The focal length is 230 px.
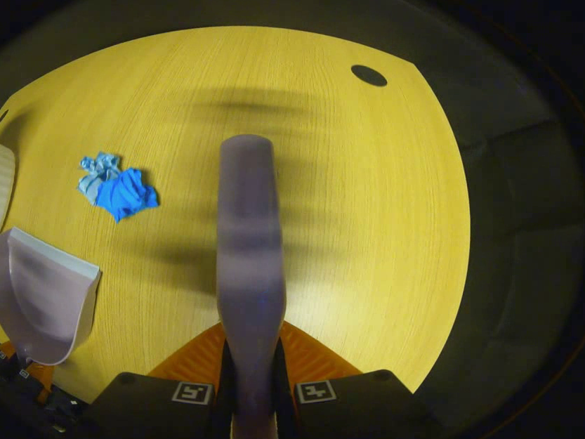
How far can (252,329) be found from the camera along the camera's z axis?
0.316 ft

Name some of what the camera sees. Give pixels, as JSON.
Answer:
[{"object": "lilac broom handle", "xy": [250, 272]}]

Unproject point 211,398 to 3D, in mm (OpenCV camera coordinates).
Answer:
(-24, 70, 50)

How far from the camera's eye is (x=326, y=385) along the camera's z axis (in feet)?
0.20

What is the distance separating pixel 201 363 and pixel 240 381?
24mm

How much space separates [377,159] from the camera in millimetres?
229

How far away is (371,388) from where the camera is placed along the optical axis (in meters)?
0.06

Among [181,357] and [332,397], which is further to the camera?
[181,357]

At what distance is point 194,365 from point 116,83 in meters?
0.36

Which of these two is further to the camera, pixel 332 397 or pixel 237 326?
pixel 237 326

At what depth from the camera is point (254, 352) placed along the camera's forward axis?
0.09 m

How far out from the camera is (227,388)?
6.4 cm

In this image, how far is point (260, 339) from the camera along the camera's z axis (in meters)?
0.10

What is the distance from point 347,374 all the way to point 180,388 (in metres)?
0.07

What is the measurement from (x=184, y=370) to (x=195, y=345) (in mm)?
24

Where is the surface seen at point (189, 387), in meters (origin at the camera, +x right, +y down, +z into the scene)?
(-0.034, 0.070, 0.054)

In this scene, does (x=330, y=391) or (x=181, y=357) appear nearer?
(x=330, y=391)

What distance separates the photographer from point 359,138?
0.746 feet
